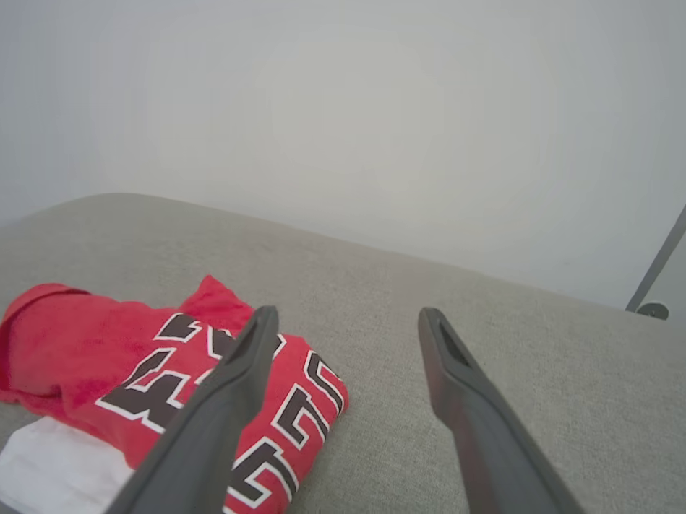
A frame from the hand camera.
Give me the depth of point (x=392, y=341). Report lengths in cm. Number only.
29.0

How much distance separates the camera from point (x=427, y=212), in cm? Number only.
59.9

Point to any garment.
(x=62, y=343)

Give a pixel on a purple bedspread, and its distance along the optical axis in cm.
not in view

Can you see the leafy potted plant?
no

